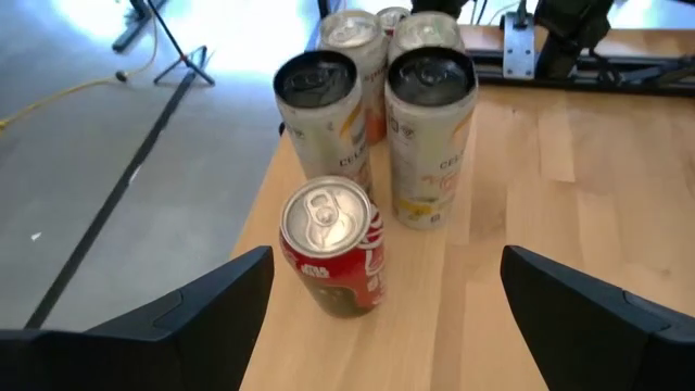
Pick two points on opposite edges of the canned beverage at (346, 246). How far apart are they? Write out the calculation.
Actual size: about 6.0 cm
Edge pixels: (281, 249), (382, 245)
Size in the image = sqrt((382 - 281)^2 + (249 - 245)^2) = 101 px
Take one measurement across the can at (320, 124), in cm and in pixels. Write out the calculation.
Actual size: about 5.2 cm
Edge pixels: (286, 128), (364, 120)
Size in the image = sqrt((364 - 286)^2 + (128 - 120)^2) = 78 px
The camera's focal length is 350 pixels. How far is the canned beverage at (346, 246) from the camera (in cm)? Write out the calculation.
Distance from the camera = focal length * actual size / size in the image = 350 * 6.0 / 101 = 20.8 cm
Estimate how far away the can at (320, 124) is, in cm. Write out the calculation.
Distance from the camera = focal length * actual size / size in the image = 350 * 5.2 / 78 = 23.3 cm
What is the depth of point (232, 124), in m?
1.860
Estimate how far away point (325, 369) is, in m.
0.273
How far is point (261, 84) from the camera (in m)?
2.014
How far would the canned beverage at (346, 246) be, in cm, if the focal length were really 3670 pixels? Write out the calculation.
Distance from the camera = focal length * actual size / size in the image = 3670 * 6.0 / 101 = 218.0 cm
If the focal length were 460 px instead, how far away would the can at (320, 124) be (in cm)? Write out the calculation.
Distance from the camera = focal length * actual size / size in the image = 460 * 5.2 / 78 = 30.7 cm
